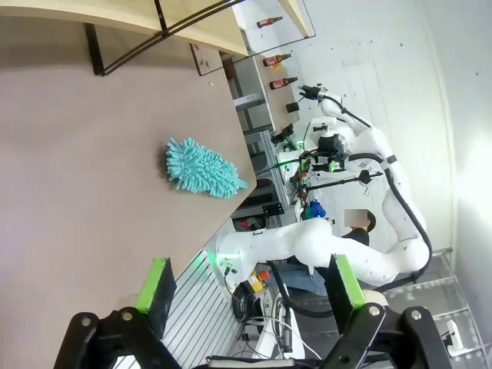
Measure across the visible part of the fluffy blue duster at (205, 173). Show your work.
Actual size ~ 10.3 cm
Opposite edges: (202, 191), (211, 150)
Apparent size = sqrt((211 - 202)**2 + (191 - 150)**2) = 42 px
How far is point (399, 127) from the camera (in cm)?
279.6
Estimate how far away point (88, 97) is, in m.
0.401
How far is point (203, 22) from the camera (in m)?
0.494
